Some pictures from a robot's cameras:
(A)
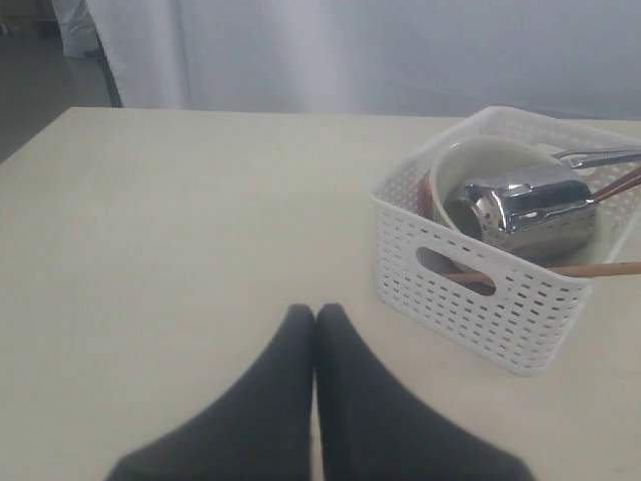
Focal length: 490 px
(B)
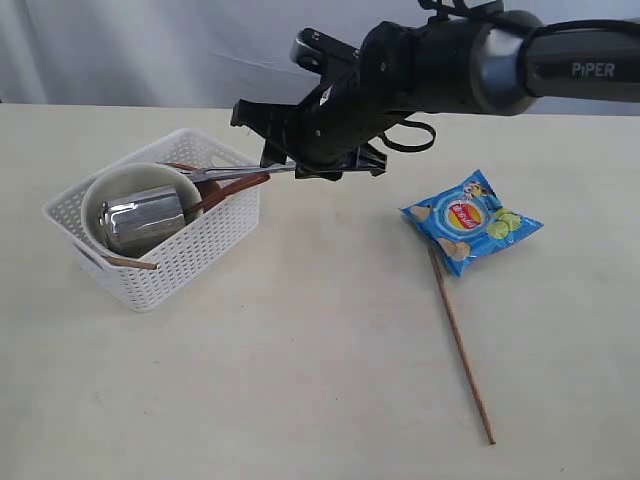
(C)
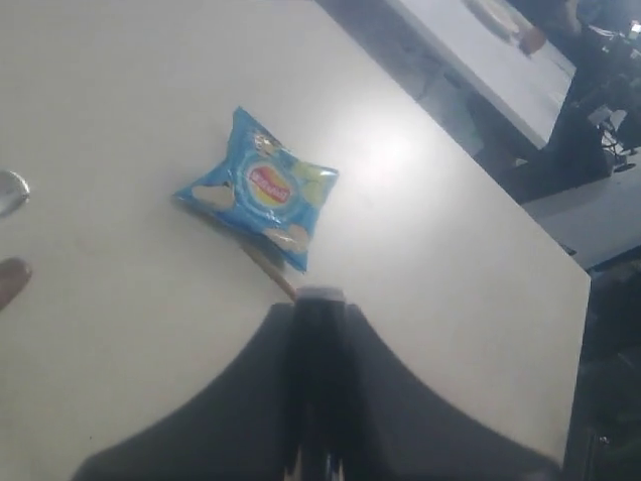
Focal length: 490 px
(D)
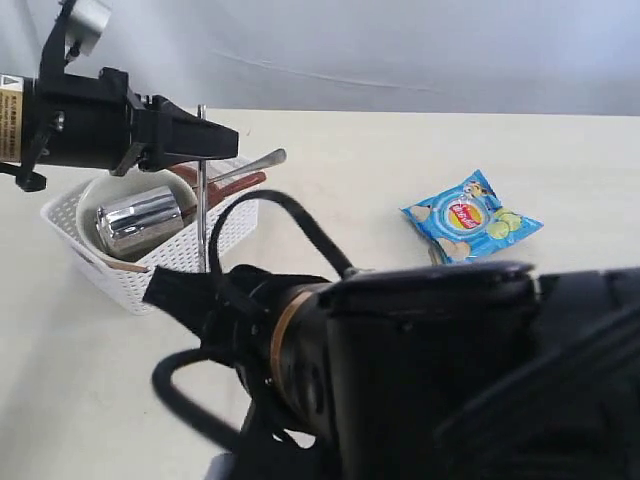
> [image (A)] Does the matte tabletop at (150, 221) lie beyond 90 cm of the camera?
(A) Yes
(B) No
B
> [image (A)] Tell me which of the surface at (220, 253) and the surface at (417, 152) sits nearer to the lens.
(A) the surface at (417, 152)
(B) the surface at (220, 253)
A
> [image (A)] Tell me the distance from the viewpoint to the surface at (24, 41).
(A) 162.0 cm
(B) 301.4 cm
B
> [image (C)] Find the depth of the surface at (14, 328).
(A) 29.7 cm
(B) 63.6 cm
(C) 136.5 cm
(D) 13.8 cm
A
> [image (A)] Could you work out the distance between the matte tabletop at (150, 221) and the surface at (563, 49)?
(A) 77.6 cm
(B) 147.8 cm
A
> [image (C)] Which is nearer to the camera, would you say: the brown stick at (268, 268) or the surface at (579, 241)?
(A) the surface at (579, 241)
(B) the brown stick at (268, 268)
B
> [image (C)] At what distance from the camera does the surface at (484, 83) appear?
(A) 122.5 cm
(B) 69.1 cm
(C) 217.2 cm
A
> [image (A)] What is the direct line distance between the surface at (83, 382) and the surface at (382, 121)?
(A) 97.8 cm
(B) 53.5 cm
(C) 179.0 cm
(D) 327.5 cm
B
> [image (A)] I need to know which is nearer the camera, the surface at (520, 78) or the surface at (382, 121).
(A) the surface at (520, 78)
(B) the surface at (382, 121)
B
